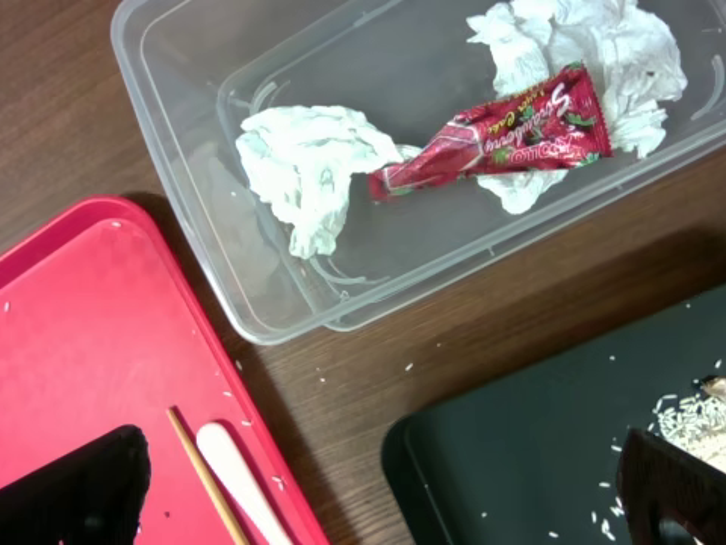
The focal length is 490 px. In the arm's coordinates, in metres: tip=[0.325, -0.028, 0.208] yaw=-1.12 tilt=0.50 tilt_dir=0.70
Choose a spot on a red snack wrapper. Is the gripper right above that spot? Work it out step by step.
Red snack wrapper: at (533, 130)
Going straight down, the gripper lands at: (430, 345)
Offset right in the picture ≈ 0.058 m
Offset up in the picture ≈ 0.122 m
Picture right, in the arm's axes = (cos(yaw), sin(yaw)) = (cos(-1.12), sin(-1.12)) = (0.436, -0.900)
Picture up, in the arm's axes = (-sin(yaw), cos(yaw)) = (0.900, 0.436)
Move = offset right × picture right + offset up × picture up = 0.058 × (0.436, -0.900) + 0.122 × (0.900, 0.436) = (0.135, 0.001) m
Target = tip + move = (0.325, -0.028) + (0.135, 0.001) = (0.460, -0.027) m
Length of the move = √(0.135² + 0.001²) = 0.135 m
Lined up (within 0.02 m)? 0.135 ≥ 0.02, so no
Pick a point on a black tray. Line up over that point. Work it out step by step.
Black tray: at (499, 459)
Going straight down, the gripper lands at: (430, 345)
Offset right in the picture ≈ 0.042 m
Offset up in the picture ≈ -0.068 m
Picture right, in the arm's axes = (cos(yaw), sin(yaw)) = (cos(-1.12), sin(-1.12)) = (0.436, -0.900)
Picture up, in the arm's axes = (-sin(yaw), cos(yaw)) = (0.900, 0.436)
Move = offset right × picture right + offset up × picture up = 0.042 × (0.436, -0.900) + (-0.068) × (0.900, 0.436) = (-0.043, -0.067) m
Target = tip + move = (0.325, -0.028) + (-0.043, -0.067) = (0.282, -0.095) m
Length of the move = √((-0.043)² + (-0.067)²) = 0.080 m
Lined up before moving (within 0.02 m)? 0.080 ≥ 0.02, so no
